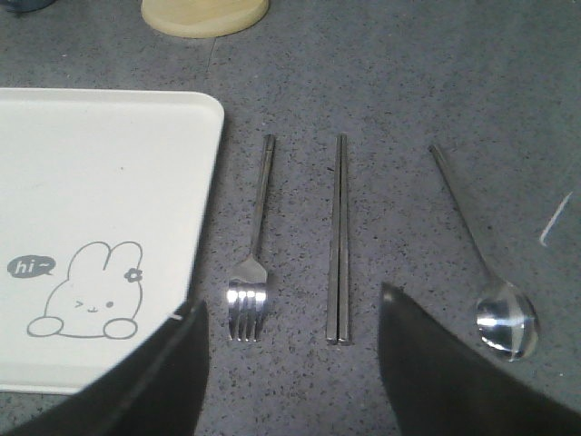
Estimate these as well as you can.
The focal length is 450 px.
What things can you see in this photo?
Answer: There is a white tray, a fork, a pair of chopsticks, a spoon, a partly visible yellowish object, a dark object in the corner and dark gripper fingers.
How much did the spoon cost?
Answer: I can't tell what the spoon cost from a photo.
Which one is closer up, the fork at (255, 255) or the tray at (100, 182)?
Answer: the fork
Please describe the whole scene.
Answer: A fork, a pair of chopsticks and a spoon are laid out on a dark speckled surface. To their left is a white tray with a bunny drawing on it, and part of a pale yellow object shows at the top. Two blurry dark gripper fingers reach in from the bottom.
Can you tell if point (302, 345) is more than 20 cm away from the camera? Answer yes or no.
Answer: yes
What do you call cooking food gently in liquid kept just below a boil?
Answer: Simmering
